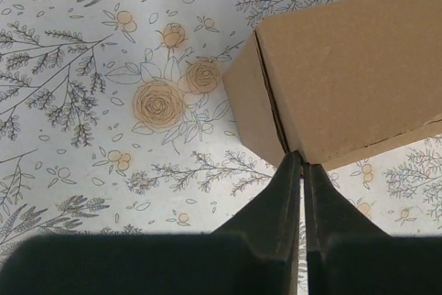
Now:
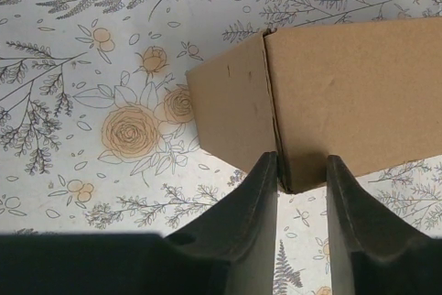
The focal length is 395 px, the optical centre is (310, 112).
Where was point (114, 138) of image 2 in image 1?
[145, 111]
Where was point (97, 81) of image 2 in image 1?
[124, 60]
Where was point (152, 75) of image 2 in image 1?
[173, 50]
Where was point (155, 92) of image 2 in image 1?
[177, 66]
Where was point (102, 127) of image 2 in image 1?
[133, 102]
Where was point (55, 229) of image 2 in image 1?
[101, 195]
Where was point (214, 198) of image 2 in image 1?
[242, 163]
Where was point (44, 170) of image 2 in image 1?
[87, 143]
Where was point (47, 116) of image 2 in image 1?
[84, 95]
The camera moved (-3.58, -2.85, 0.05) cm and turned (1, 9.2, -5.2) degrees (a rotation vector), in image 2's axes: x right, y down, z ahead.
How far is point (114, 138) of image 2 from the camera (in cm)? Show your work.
In image 1: (145, 111)
Lens distortion: small
Corrected for the turn = (145, 111) rotated by (-1, -9.2, 5.2) degrees = (65, 99)
Disparity in x = 65 − 114 = -49 px
Pixels from centre = 65 − 310 = -245 px
Depth = (focal length × move right − pixels from centre × move ahead) ÷ disparity = (395 × (-3.58) − (-245) × 0.05) ÷ (-49) = (-1414.1 − (-12.25)) ÷ (-49) = -1401.85 ÷ (-49) = 28.6 cm
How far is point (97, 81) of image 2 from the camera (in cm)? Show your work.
In image 1: (124, 60)
Lens distortion: small
Corrected for the turn = (124, 60) rotated by (-1, -9.2, 5.2) degrees = (46, 41)
Disparity in x = 46 − 97 = -51 px
Pixels from centre = 46 − 310 = -264 px
Depth = (focal length × move right − pixels from centre × move ahead) ÷ disparity = (395 × (-3.58) − (-264) × 0.05) ÷ (-51) = (-1414.1 − (-13.2)) ÷ (-51) = -1400.9 ÷ (-51) = 27.5 cm
